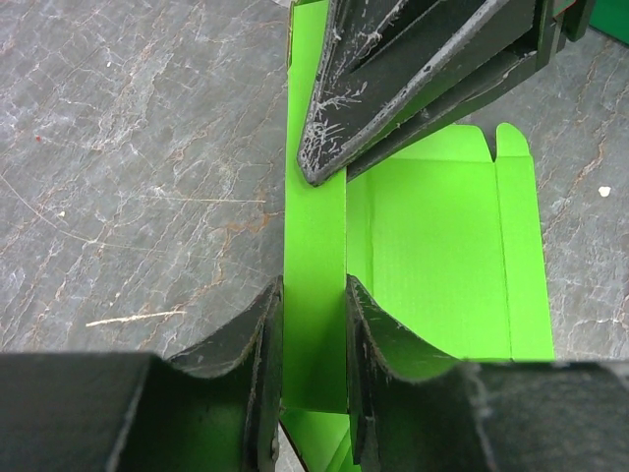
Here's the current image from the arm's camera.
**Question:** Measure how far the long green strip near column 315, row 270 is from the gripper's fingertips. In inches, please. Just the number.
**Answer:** 0.7

